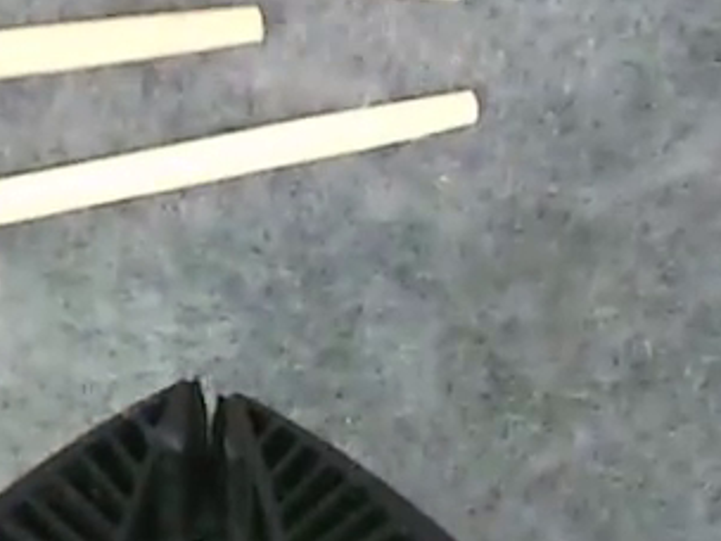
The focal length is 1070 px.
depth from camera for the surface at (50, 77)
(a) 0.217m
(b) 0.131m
b

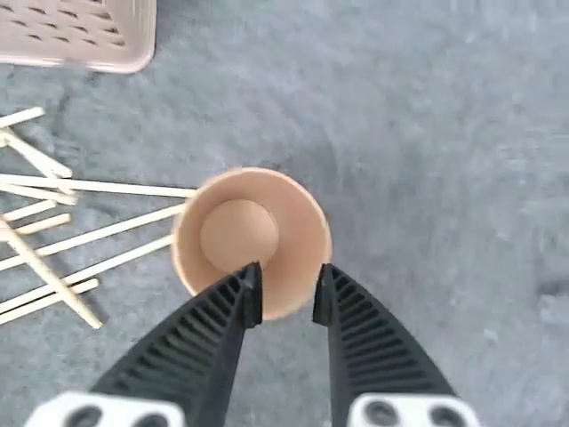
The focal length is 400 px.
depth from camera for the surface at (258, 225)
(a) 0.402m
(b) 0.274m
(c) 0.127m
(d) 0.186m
b

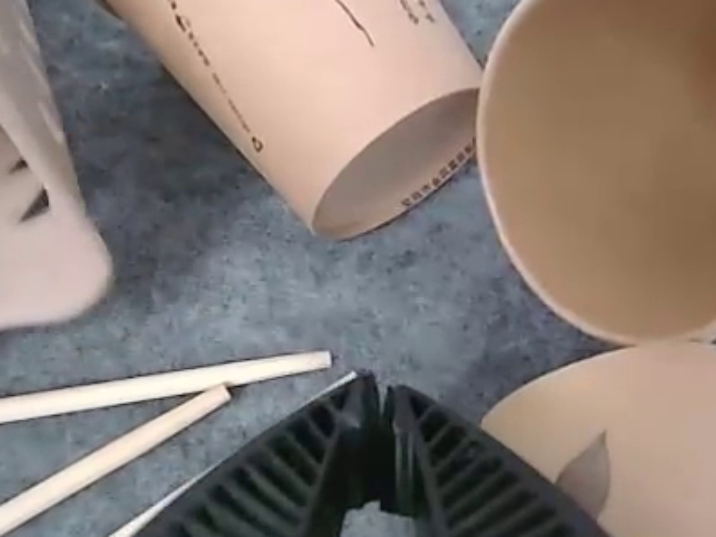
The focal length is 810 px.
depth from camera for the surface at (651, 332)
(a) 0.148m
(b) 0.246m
a

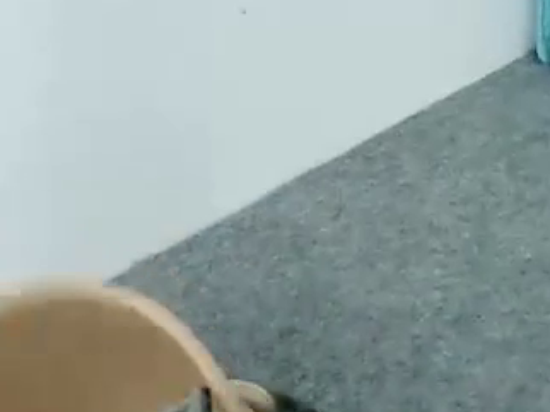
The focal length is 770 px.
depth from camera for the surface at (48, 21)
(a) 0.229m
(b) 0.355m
b

